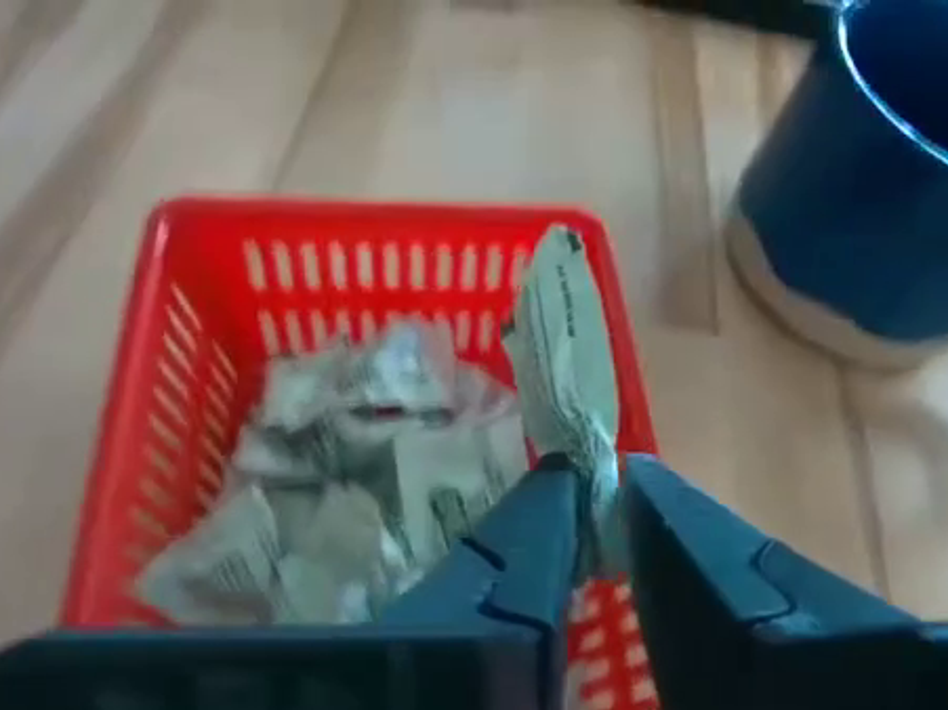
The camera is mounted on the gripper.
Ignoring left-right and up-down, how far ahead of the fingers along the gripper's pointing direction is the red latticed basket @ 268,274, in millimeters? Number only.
82
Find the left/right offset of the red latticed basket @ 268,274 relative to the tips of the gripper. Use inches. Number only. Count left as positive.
3.3
